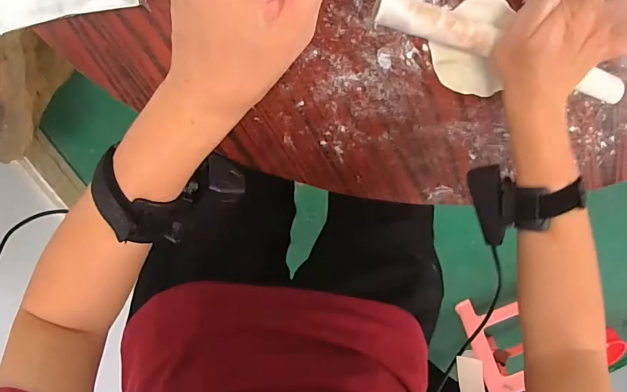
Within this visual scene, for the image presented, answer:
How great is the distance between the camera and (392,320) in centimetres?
47.4

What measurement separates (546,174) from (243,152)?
0.286 metres

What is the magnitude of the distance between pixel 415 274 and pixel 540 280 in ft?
0.699

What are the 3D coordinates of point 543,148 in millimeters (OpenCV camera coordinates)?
(177, -34, 308)

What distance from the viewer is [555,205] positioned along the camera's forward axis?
1.016 feet

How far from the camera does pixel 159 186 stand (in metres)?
0.255

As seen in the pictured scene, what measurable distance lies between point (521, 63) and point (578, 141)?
0.183 m

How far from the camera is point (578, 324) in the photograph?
290 mm

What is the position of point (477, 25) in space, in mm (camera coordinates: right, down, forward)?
(129, -134, 315)

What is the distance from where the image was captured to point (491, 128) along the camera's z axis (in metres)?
0.408

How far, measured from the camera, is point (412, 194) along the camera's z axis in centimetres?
47.1

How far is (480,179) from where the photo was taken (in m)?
0.366

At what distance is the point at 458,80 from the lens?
37.0 centimetres

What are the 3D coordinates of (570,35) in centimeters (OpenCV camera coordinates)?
(18.5, -11.4, 26.6)

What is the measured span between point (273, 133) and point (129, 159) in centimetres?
19.3

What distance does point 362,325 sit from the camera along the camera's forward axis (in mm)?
444
